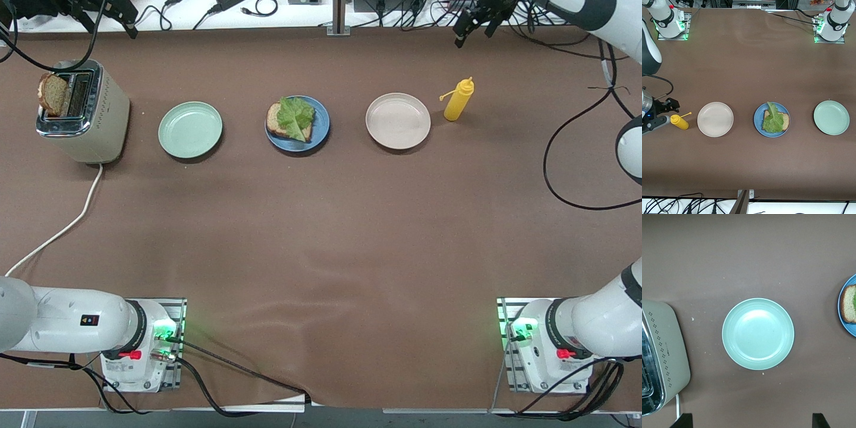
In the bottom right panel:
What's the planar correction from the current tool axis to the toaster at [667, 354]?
Left: 21.0 cm, up: 0.6 cm.

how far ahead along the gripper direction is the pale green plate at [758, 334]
41.6 cm.

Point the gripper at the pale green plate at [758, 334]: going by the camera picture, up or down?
Up.

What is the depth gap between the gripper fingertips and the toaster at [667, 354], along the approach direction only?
28.7 cm.

